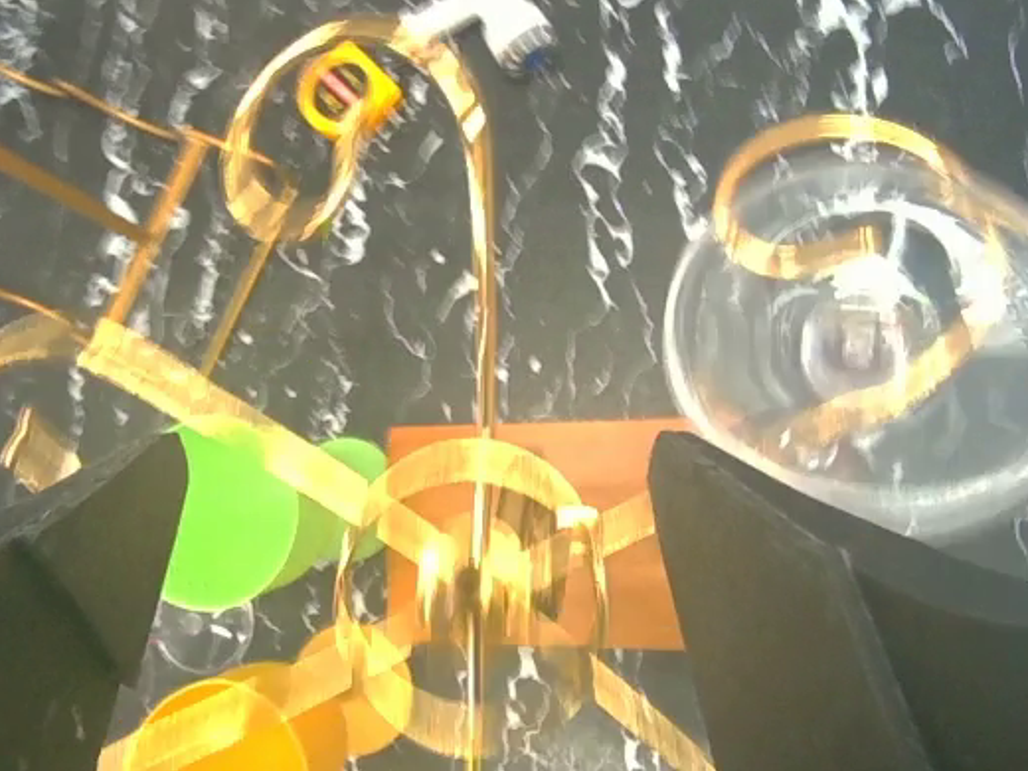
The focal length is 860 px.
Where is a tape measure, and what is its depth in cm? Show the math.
Pixel: (344, 80)
Opposite edges: (312, 127), (375, 64)
Span in the image = √((375 - 312)² + (127 - 64)²) = 89 px
Physical span ≈ 5.6 cm
Depth = focal length × physical span / span in the image = 860 × 5.6 / 89 = 54.1 cm
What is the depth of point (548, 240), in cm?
51.7
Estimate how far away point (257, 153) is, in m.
0.57
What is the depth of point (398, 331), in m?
0.53
